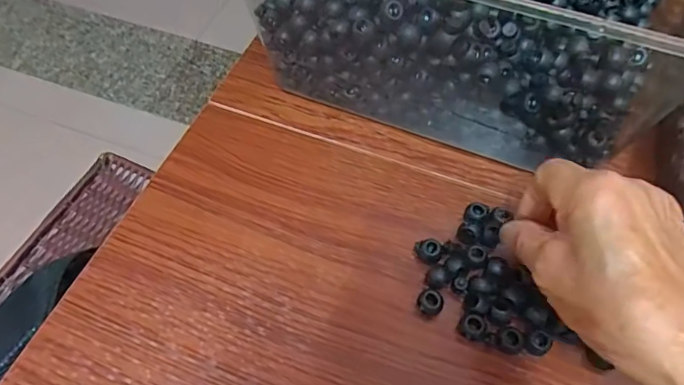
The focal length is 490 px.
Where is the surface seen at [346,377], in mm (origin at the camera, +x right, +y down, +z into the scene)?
(3, 108, 286)

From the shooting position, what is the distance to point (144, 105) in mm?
1153

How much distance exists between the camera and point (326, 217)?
340mm

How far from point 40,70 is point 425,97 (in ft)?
4.00

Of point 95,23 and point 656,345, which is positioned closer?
point 656,345

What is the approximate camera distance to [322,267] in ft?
1.05

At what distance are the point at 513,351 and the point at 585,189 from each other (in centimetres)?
11.6

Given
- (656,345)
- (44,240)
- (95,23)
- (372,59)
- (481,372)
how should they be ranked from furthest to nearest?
(95,23), (44,240), (372,59), (481,372), (656,345)

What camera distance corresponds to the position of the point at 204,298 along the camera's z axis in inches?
12.12

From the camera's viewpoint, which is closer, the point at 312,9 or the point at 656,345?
the point at 656,345

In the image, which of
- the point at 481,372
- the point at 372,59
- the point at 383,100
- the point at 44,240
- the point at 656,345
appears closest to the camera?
the point at 656,345

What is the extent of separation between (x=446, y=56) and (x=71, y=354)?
288 millimetres

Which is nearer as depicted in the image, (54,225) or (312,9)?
(312,9)

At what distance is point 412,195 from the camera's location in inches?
13.96

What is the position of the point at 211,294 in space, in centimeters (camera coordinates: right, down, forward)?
(-8.3, 6.5, 31.0)

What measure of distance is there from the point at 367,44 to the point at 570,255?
181 millimetres

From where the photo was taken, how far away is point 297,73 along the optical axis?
376mm

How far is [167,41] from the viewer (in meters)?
1.27

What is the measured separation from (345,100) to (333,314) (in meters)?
0.17

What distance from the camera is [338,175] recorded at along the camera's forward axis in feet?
1.18

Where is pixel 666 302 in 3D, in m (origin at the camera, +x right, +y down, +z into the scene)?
(0.129, 0.044, 0.193)

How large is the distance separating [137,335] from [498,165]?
273mm

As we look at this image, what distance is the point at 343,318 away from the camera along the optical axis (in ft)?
1.00
